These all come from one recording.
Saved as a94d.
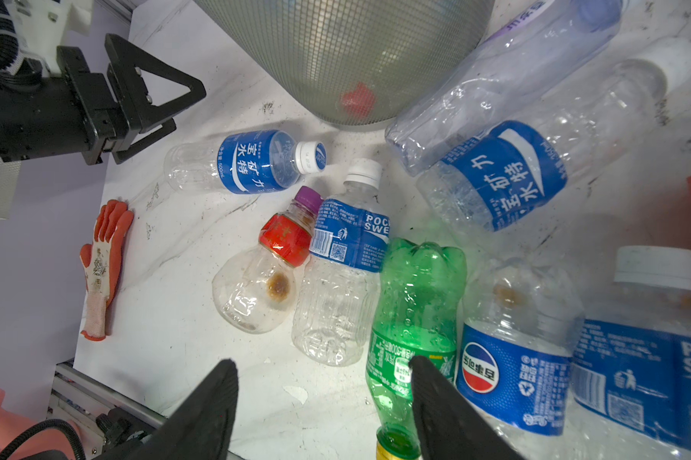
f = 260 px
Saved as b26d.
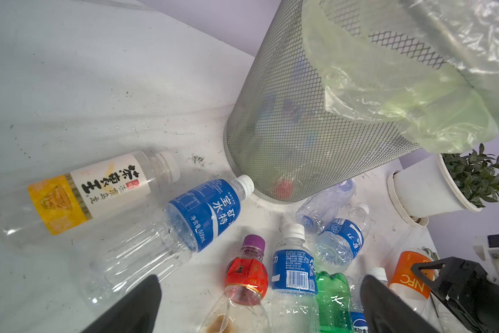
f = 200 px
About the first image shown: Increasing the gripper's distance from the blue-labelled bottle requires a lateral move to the left.
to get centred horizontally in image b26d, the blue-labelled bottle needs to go right.
